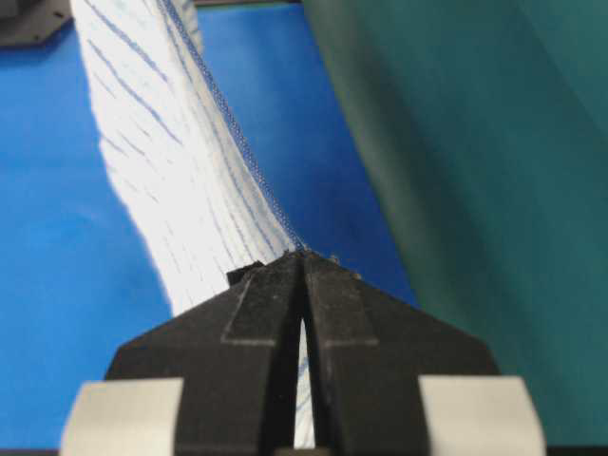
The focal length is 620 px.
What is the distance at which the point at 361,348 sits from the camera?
0.086 meters

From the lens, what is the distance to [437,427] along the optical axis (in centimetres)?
7.6

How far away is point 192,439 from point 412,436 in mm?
27

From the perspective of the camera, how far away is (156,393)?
7.8 centimetres

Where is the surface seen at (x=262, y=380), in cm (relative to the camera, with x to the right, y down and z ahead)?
(-0.5, 1.9, 8.1)

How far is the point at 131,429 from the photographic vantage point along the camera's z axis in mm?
77

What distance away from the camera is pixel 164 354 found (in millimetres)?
83

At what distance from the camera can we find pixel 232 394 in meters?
0.078

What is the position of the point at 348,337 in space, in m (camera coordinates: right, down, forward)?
(0.007, 0.015, 0.091)

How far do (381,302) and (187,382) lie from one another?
0.132 ft

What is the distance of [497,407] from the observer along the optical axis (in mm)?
77

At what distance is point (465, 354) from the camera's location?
8.3 centimetres

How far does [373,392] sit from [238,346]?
2.0 cm

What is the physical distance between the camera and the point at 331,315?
10.1 cm

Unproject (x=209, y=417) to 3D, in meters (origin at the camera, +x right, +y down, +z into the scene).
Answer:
(-0.011, 0.022, 0.077)
